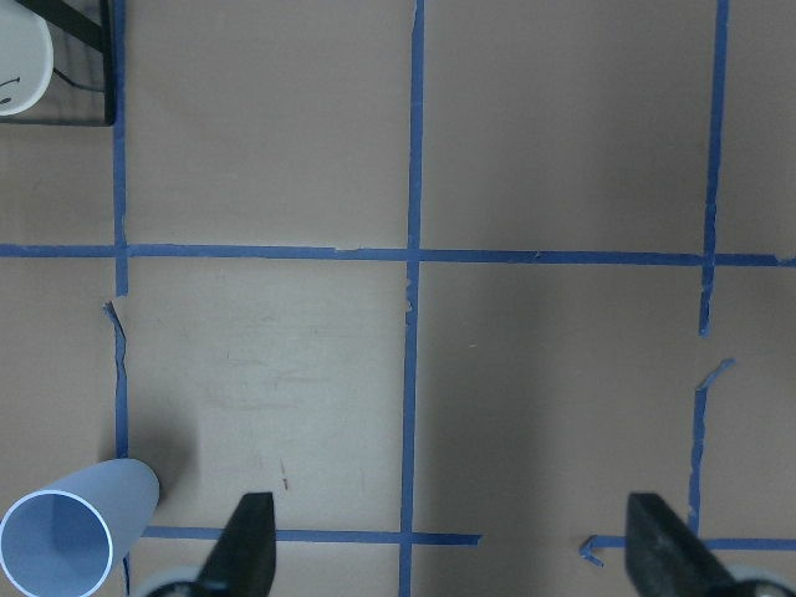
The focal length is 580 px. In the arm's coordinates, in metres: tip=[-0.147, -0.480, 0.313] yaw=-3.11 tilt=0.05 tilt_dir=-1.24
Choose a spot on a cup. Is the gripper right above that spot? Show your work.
Cup: at (67, 534)
Going straight down, the gripper lands at: (422, 348)
Gap right in the image ≈ -0.274 m
Gap up in the image ≈ -0.133 m
Image right, in the arm's axes = (cos(yaw), sin(yaw)) = (cos(-3.11), sin(-3.11)) = (-1.000, -0.032)
Image up, in the arm's axes = (-sin(yaw), cos(yaw)) = (0.032, -1.000)
Move = gap right · image right + gap up · image up = -0.274 · (-1.000, -0.032) + (-0.133) · (0.032, -1.000) = (0.270, 0.142) m
Goal = tip + move = (-0.147, -0.480) + (0.270, 0.142) = (0.123, -0.338) m
Distance to move = √(0.270² + 0.142²) = 0.305 m
Lined up (within 0.02 m)? 0.305 ≥ 0.02, so no
